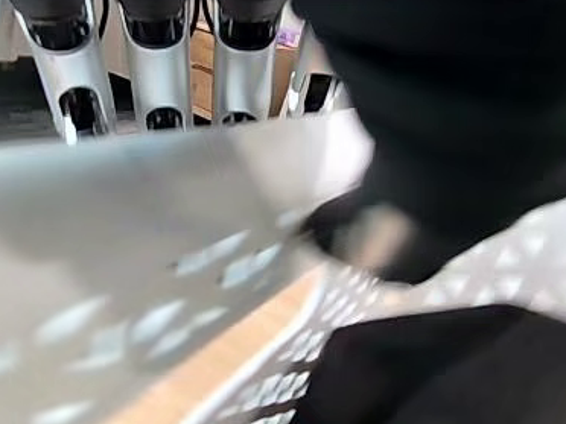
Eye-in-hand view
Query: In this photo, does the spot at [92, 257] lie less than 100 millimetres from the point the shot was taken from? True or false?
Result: True
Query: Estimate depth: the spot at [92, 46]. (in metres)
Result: Depth: 0.118 metres.
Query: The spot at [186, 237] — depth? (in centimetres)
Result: The camera is 8.3 centimetres from the spot at [186, 237].
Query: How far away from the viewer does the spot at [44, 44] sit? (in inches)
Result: About 4.4 inches from the camera.
